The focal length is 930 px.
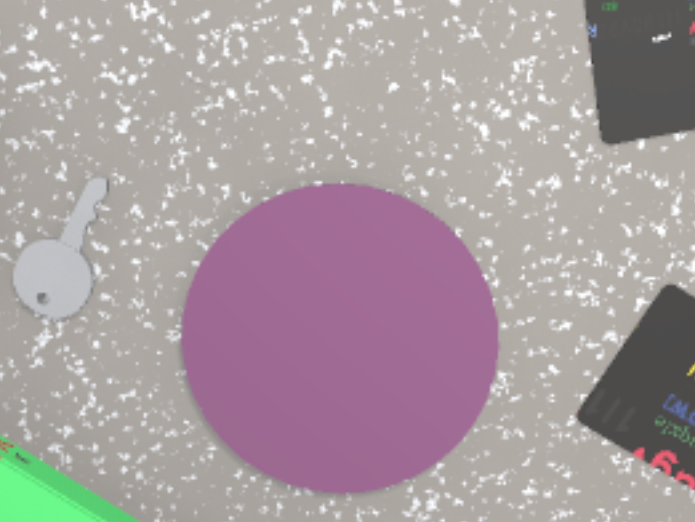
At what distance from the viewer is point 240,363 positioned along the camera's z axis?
0.991ft

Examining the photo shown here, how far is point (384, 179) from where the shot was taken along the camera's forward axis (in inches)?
11.63

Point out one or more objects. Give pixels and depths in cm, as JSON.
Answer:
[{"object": "key", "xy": [62, 262], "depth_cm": 30.1}, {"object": "coaster", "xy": [339, 339], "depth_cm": 29.9}]

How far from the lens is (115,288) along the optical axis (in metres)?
0.305

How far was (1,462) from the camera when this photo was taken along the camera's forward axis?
0.991 ft

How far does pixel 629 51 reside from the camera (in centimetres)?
28.5

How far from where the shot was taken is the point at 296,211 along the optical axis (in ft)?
0.965
